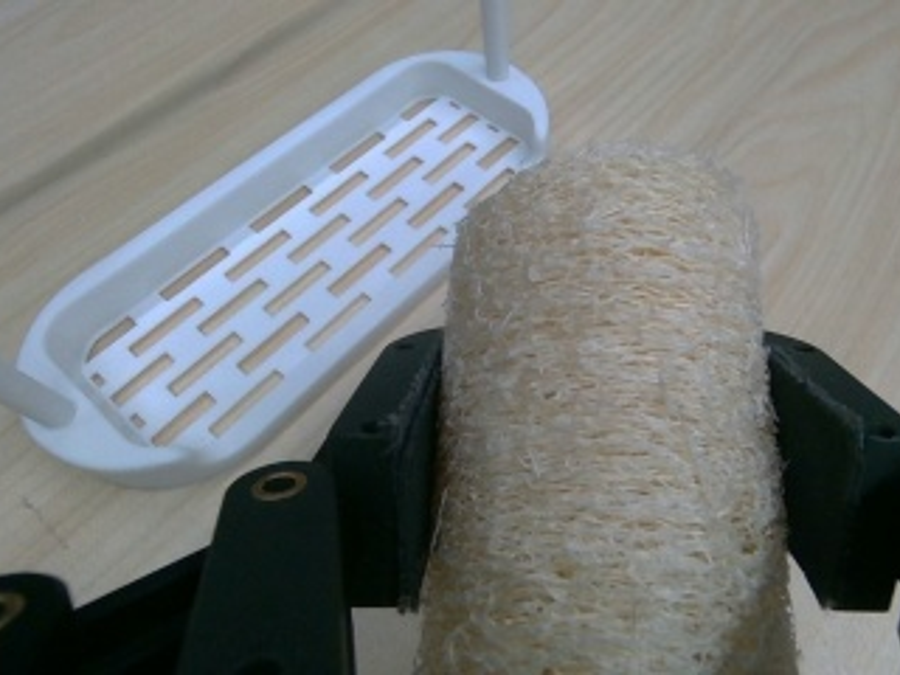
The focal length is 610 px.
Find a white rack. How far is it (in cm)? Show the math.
Position in the image: (74, 302)
Edges: (44, 446), (545, 102)
Size in the image = √((545 - 44)² + (446 - 102)²) = 608 px
Physical size ≈ 16.2 cm
Depth = focal length · physical size / size in the image = 610 · 16.2 / 608 = 16.3 cm
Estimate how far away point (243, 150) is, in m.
0.205
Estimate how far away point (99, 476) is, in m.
0.151
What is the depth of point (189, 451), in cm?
14.4
